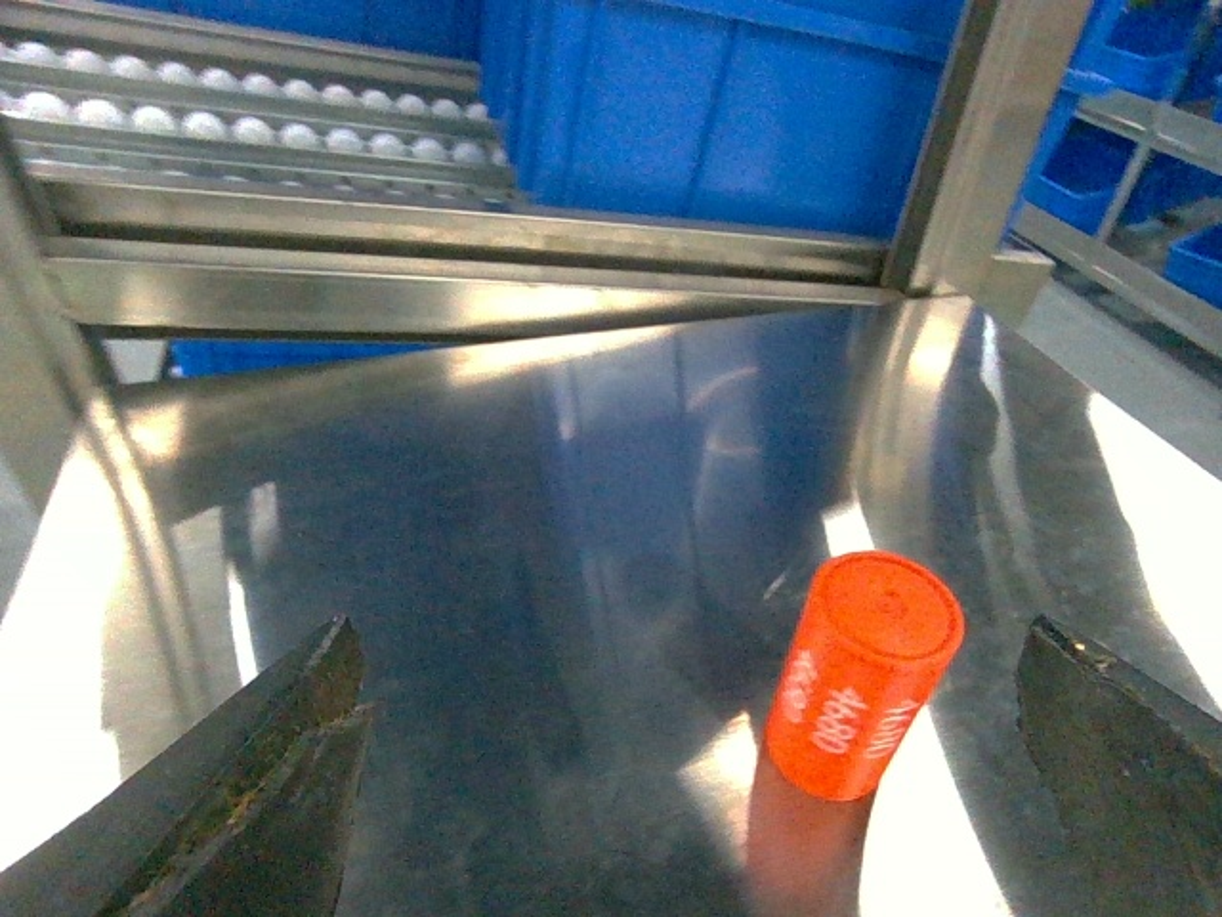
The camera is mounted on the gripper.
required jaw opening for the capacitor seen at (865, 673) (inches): 1.7
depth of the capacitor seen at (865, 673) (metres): 0.233
